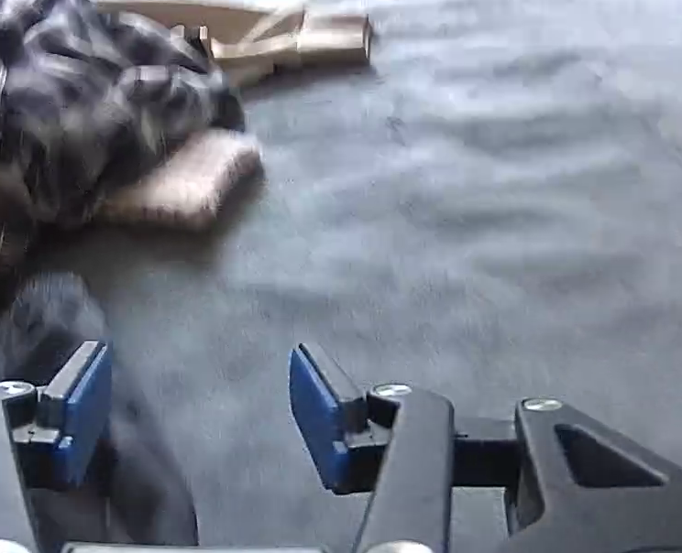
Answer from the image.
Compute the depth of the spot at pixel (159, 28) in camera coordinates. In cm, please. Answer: 61.8
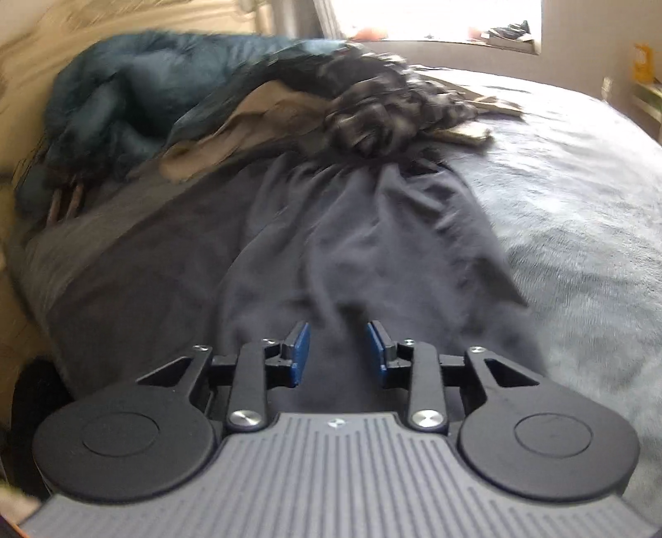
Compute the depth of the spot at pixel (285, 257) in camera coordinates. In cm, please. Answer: 29.8
